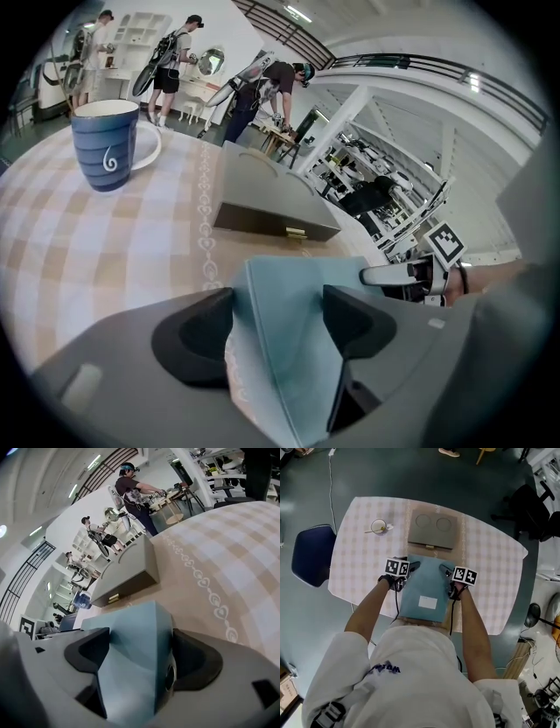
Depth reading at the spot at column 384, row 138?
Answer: approx. 1.2 m
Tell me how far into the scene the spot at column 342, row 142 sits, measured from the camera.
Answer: approx. 1.7 m
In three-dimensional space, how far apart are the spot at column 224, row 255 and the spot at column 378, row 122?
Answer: approx. 3.9 m
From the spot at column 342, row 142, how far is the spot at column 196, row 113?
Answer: approx. 2.5 m
